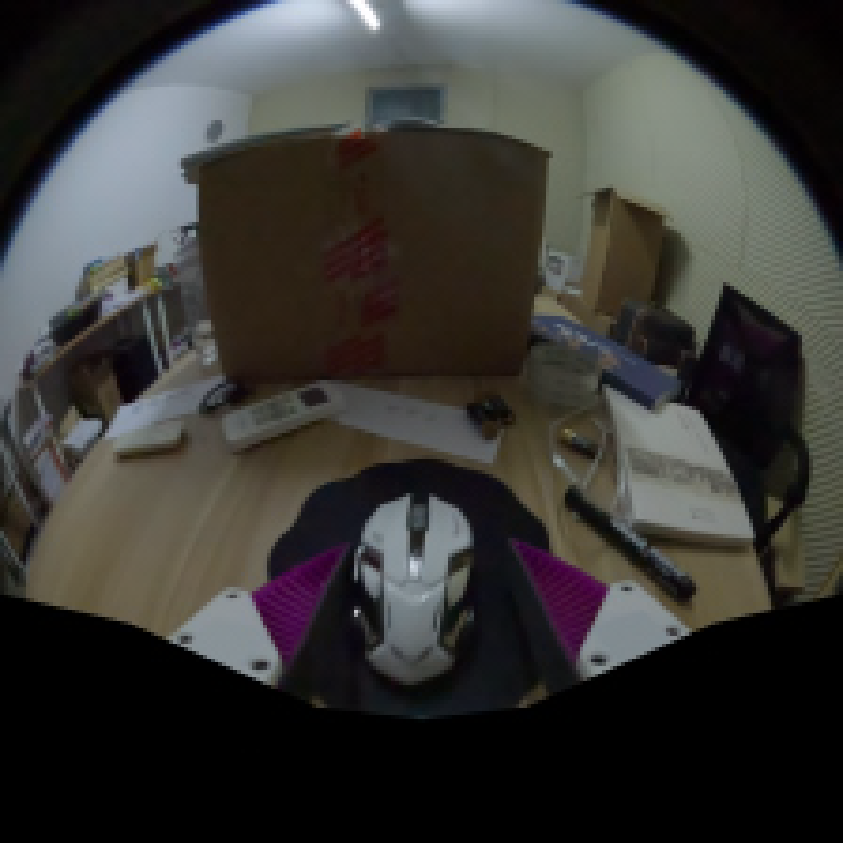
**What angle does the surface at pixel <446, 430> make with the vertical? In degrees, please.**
89

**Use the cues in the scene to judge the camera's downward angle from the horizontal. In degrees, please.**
36

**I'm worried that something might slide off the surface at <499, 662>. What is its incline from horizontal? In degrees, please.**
1

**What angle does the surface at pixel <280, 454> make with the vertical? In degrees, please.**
90

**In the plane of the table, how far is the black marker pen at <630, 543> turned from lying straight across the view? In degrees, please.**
49

